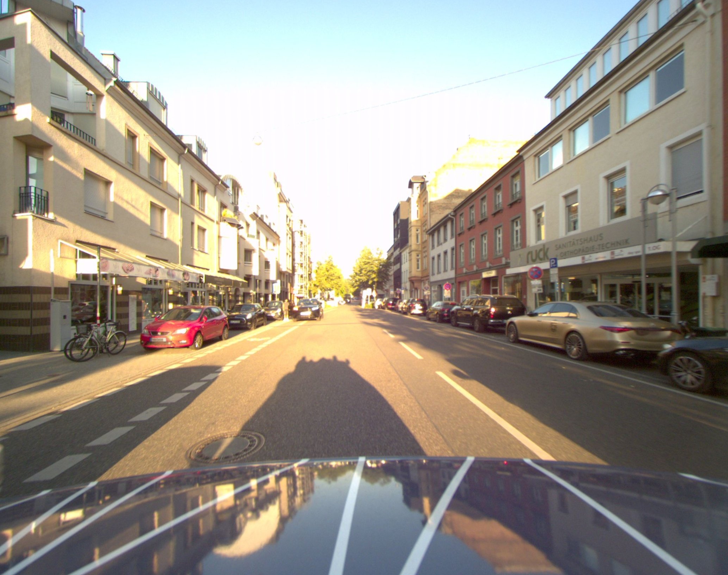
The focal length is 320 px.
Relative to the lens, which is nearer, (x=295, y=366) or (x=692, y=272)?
(x=295, y=366)

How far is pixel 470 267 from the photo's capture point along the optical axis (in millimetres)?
26886

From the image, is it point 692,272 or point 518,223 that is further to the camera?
point 518,223

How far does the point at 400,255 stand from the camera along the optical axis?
61233 millimetres

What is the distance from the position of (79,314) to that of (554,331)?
16.6 metres

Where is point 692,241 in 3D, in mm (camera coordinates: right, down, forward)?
(9728, -1359, 9577)

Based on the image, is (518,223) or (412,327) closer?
(412,327)

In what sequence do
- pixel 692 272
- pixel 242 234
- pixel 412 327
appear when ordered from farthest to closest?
pixel 242 234
pixel 412 327
pixel 692 272

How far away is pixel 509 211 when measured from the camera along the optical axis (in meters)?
20.4

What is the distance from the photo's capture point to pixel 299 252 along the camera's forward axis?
6099cm

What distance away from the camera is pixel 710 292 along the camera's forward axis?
8916 mm

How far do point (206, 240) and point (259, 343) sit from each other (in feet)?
43.3

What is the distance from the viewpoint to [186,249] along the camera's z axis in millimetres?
19505

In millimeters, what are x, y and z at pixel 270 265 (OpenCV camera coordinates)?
(-11703, -2729, 40506)

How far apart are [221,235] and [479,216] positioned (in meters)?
20.0

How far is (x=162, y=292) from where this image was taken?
56.8 feet

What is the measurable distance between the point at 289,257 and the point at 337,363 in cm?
4349

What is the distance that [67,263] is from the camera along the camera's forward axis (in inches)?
438

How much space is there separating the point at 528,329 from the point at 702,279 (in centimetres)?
481

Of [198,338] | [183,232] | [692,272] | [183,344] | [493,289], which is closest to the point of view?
[183,344]

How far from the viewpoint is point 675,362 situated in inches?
219

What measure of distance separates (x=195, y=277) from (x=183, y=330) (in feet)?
28.8

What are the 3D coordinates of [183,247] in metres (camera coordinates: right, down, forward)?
(-10.69, -2.38, 19.16)
